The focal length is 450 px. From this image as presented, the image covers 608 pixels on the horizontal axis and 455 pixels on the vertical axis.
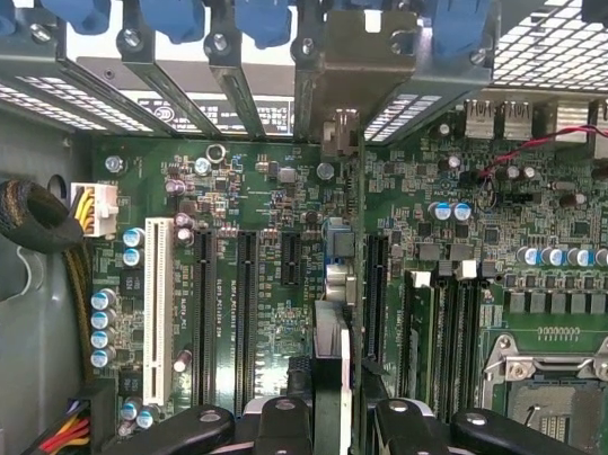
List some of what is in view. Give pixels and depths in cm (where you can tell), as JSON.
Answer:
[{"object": "green motherboard", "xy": [270, 183], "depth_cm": 21.4}, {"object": "gpu", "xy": [331, 346]}, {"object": "silver-framed CPU socket", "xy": [551, 390], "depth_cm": 21.9}, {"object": "brownish metal bracket", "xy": [350, 70], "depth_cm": 10.2}]

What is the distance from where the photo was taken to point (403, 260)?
0.216 metres

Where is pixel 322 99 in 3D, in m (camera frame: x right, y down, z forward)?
(0.005, -0.037, 0.130)

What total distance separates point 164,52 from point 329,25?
3.9cm

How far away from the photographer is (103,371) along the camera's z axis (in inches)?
8.34

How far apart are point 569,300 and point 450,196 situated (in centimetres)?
8.0

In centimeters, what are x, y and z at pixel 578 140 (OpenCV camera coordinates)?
(11.9, -3.8, 18.9)

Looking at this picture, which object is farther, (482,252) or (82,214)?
(482,252)

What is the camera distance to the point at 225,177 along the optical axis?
0.700 ft

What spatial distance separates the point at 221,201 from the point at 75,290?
79mm

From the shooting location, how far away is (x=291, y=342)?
216mm

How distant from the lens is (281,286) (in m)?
0.216

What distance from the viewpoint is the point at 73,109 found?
0.511ft

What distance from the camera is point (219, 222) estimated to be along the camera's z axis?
214 millimetres

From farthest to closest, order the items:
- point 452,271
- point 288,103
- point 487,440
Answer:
point 452,271 → point 288,103 → point 487,440

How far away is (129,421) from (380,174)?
16.9 centimetres

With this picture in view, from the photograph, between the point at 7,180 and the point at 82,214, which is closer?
the point at 7,180

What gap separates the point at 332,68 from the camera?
101 mm
